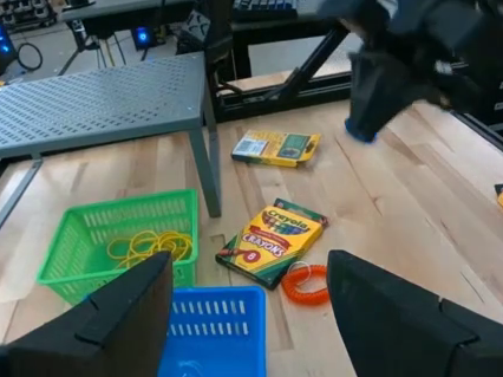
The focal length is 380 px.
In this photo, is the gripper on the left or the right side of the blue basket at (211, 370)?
right
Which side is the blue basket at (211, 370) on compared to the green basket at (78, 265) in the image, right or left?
right
